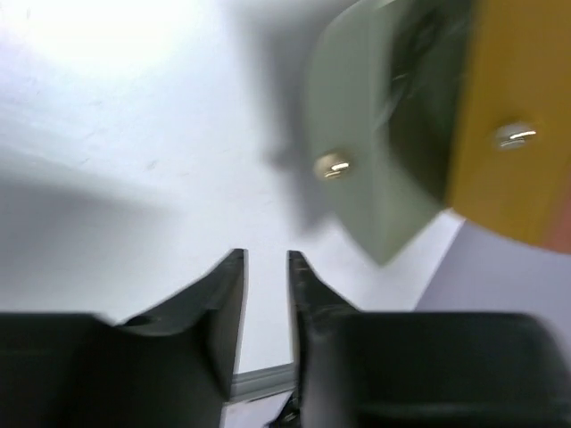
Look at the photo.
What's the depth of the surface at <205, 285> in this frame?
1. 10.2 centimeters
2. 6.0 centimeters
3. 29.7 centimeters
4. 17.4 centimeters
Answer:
1. 10.2 centimeters
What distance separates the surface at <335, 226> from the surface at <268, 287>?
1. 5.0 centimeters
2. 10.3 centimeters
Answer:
2. 10.3 centimeters
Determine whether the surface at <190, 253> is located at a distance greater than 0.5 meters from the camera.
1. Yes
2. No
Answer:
2. No
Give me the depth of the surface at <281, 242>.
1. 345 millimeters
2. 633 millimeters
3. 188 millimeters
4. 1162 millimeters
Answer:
1. 345 millimeters
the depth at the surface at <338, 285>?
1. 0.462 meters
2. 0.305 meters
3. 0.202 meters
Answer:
1. 0.462 meters
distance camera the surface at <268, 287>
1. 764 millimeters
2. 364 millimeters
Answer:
2. 364 millimeters
